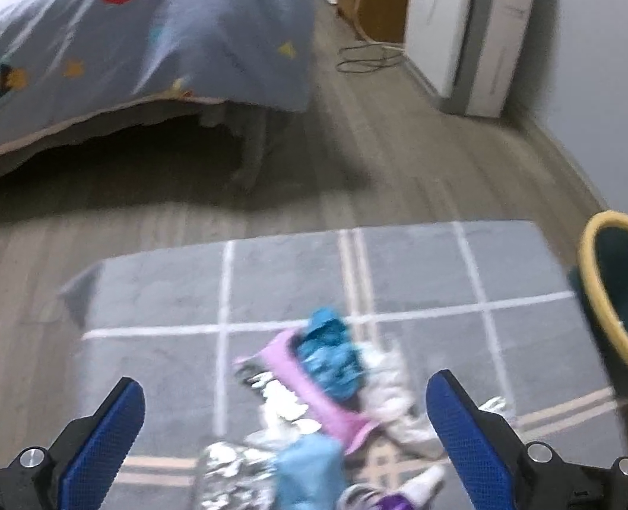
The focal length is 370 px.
what depth is the spot at <348, 459> at
24.4 cm
Is the spot at <85, 333> or is the spot at <18, 403> the farther one from the camera?
the spot at <18, 403>
Along the viewing direction, how far away is the spot at <37, 88>?
52.2 cm
Check which of the spot at <269, 12> and the spot at <93, 260> is farther from the camera.
the spot at <93, 260>
How far is the spot at <392, 251> from me, looking through this camera?
36.7 cm
